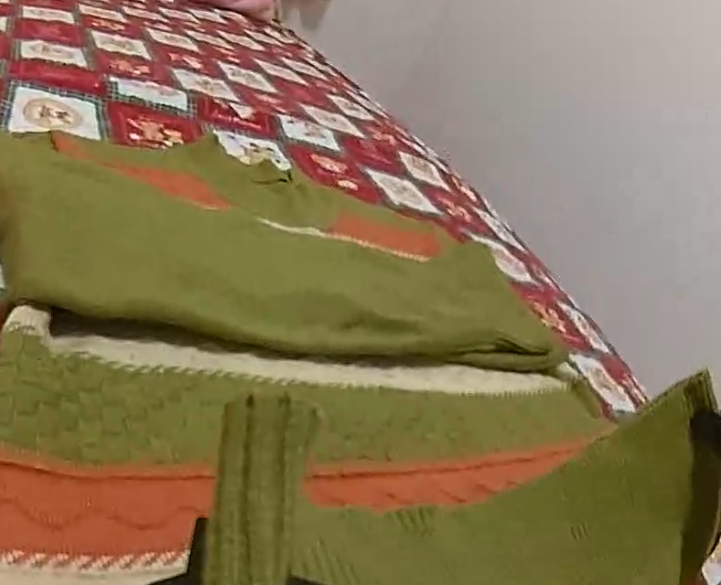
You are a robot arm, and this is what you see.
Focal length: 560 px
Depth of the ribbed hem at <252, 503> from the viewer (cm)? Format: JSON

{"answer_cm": 9.4}

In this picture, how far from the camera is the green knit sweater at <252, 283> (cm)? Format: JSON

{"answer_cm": 27.4}

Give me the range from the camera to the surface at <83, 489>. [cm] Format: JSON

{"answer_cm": 15.1}

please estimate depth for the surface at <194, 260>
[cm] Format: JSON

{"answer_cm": 26.2}

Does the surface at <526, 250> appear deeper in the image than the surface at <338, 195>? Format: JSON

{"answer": true}

